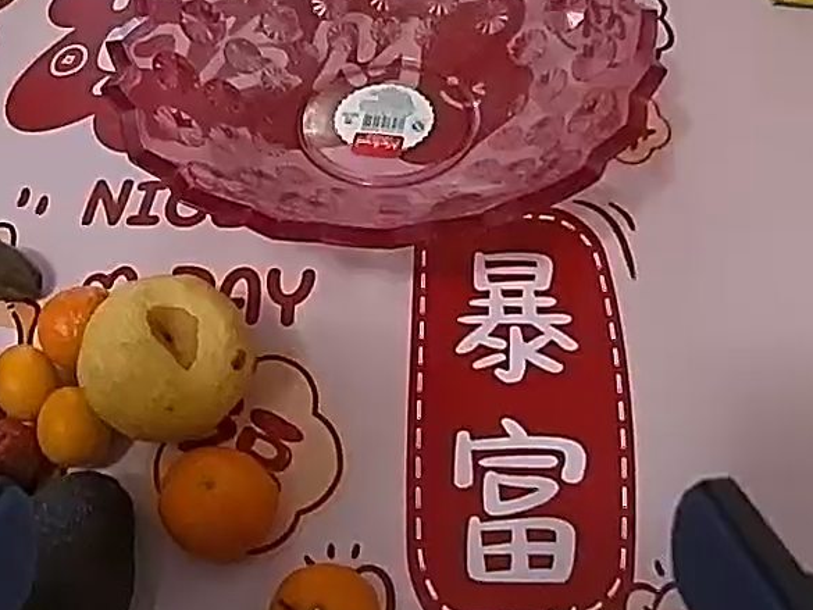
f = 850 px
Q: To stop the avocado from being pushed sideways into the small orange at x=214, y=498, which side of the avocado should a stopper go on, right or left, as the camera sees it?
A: Right
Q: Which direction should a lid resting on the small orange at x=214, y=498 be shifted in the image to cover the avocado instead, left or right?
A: Left
